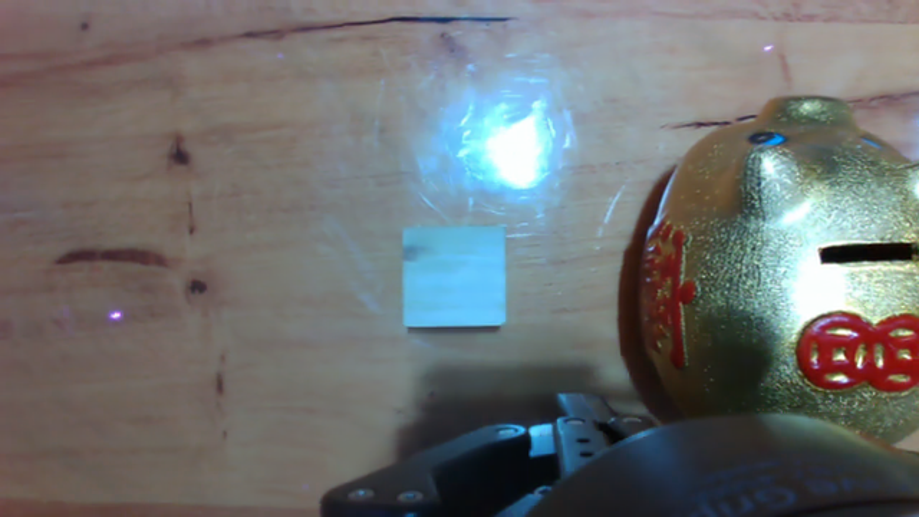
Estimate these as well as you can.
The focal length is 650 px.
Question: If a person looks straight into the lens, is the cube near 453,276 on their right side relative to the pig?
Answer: yes

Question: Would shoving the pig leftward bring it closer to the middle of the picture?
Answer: yes

